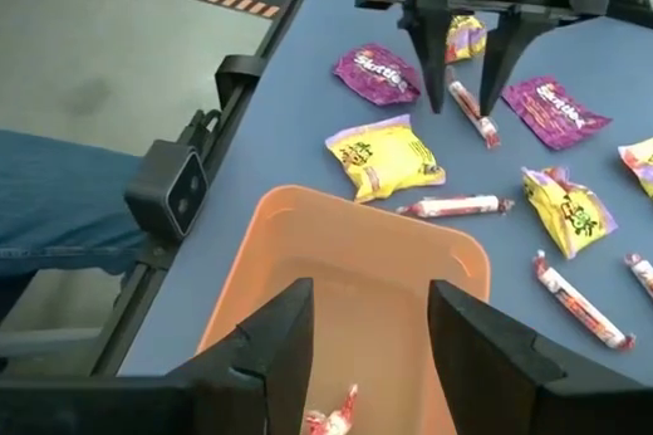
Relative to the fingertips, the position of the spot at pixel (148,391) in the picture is lower.
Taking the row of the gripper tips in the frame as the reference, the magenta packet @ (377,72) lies above it.
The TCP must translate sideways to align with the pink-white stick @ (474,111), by 108 millimeters right.
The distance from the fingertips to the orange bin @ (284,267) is 162 millimeters.
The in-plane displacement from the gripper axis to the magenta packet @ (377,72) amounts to 24 millimeters right and 54 millimeters up.
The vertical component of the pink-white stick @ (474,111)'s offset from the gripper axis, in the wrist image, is 22 millimeters up.
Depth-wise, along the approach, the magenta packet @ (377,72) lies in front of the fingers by 301 millimeters.
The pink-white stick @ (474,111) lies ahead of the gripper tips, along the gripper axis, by 275 millimeters.
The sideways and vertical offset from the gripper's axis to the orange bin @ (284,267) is 46 millimeters left and 64 millimeters down.
